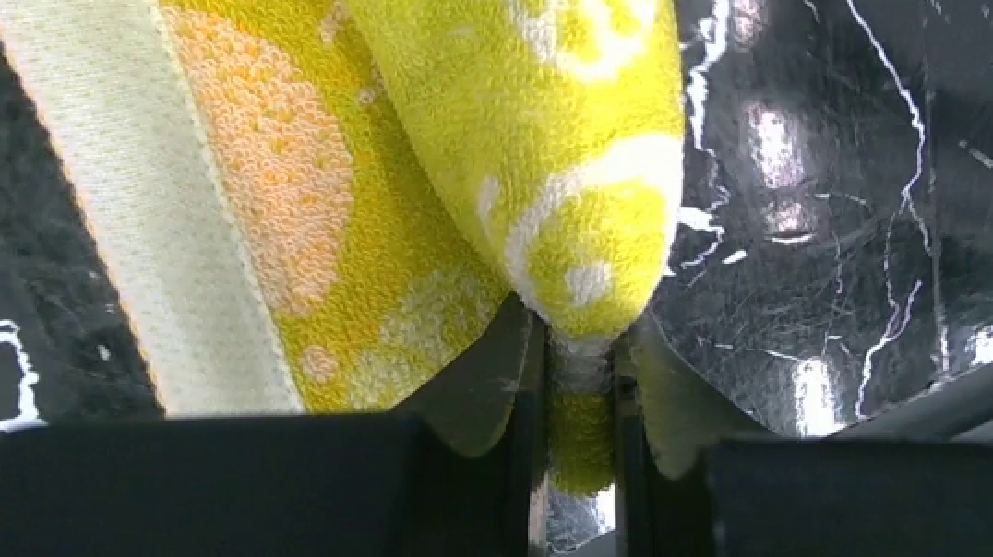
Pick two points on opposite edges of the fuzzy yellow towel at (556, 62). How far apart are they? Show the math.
Actual span: about 4.8 cm
Edge pixels: (408, 132), (671, 10)
Apparent span = sqrt((671 - 408)^2 + (132 - 10)^2) = 290 px
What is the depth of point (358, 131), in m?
0.13
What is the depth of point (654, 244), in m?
0.11
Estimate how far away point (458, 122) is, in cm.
11.2
